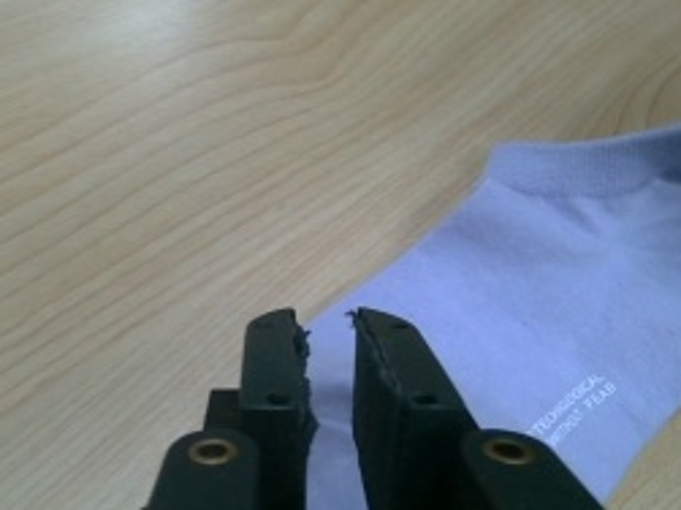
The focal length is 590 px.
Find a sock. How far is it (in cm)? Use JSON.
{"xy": [606, 278], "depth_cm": 18.1}
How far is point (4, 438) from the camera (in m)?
0.145
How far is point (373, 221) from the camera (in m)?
0.187
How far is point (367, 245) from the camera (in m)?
0.183
